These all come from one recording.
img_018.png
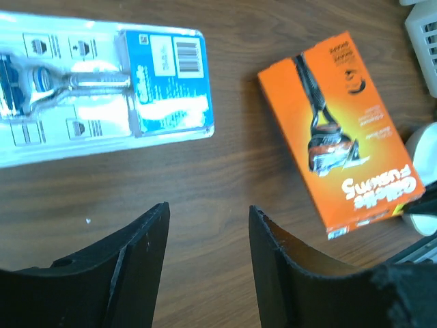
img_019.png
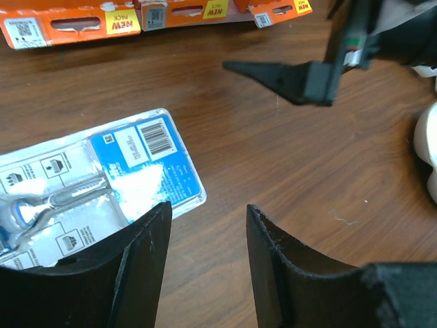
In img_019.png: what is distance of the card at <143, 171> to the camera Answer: ~226 millimetres
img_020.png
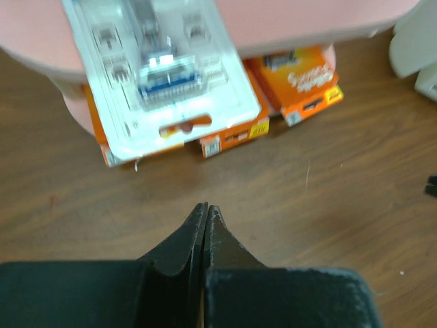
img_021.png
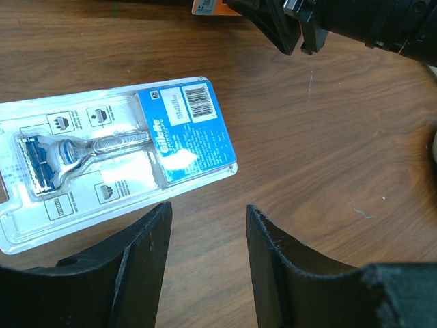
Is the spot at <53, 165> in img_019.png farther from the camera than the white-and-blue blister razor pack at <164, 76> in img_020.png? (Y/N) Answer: Y
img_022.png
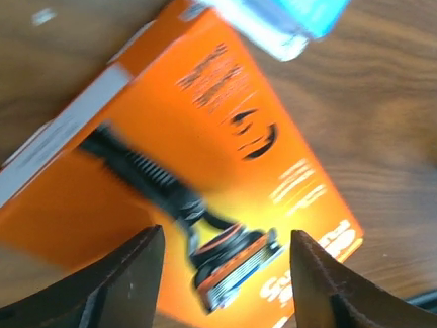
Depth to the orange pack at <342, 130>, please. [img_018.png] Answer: ~265 millimetres
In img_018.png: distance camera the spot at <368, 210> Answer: ~258 millimetres
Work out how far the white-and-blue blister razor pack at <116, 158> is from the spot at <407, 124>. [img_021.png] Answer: ~460 millimetres
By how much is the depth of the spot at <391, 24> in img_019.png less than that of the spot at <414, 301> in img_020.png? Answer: 231 millimetres
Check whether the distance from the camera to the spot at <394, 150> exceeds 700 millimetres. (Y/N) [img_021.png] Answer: N
